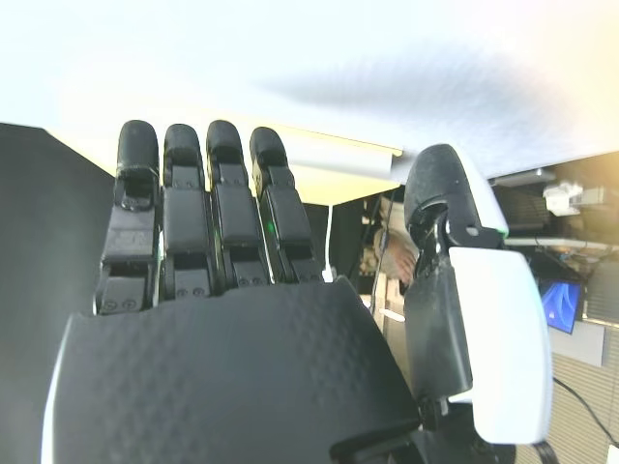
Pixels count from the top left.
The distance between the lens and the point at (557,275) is 151 cm.
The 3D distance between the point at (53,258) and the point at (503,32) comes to 49 cm.
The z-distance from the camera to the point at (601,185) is 87 cm.
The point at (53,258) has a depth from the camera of 38 cm.
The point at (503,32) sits 11 cm from the camera.
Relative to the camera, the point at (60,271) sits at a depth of 38 cm.
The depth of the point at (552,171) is 85 cm.
